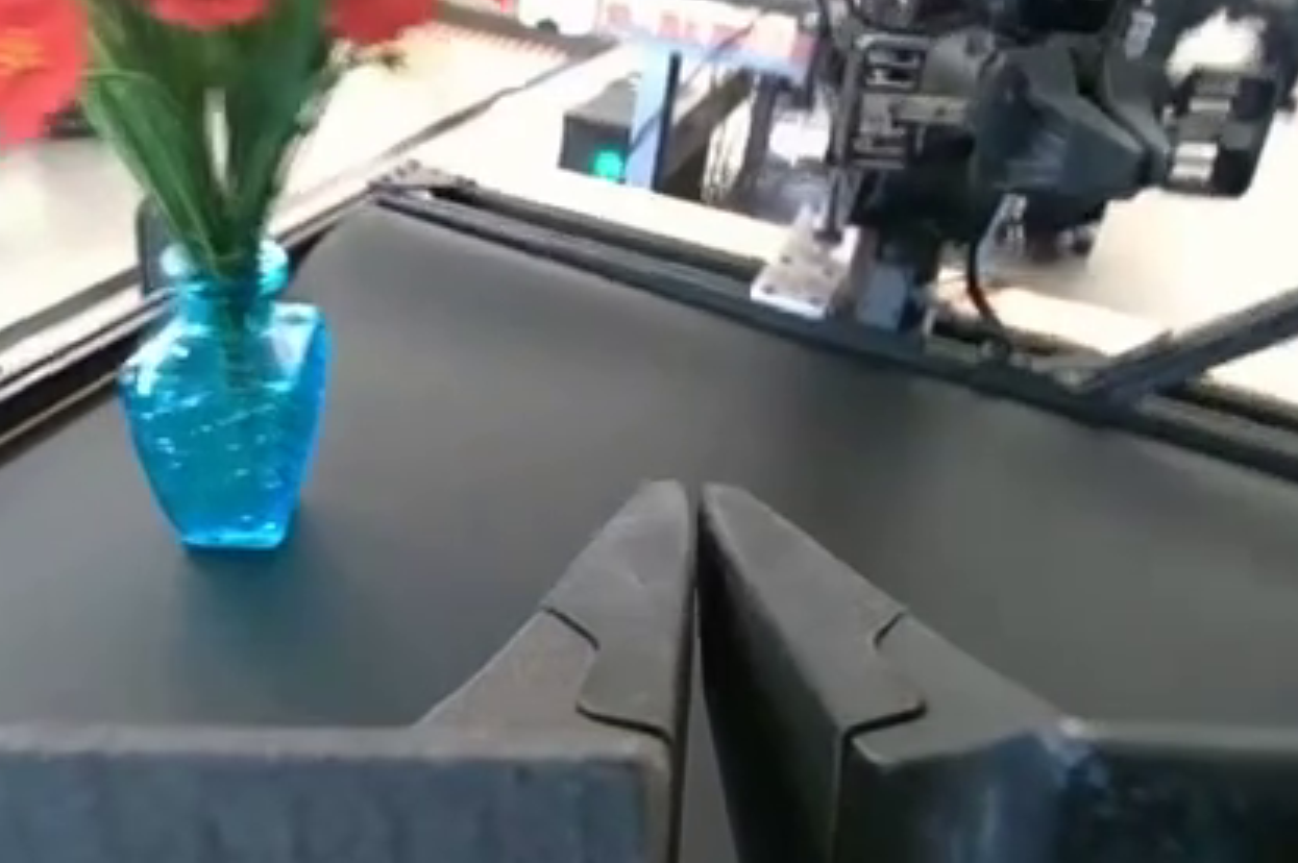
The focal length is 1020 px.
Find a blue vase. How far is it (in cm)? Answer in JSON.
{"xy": [229, 370], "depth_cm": 38.8}
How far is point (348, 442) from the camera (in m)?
0.514
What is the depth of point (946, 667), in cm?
6.6
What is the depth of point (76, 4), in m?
0.229
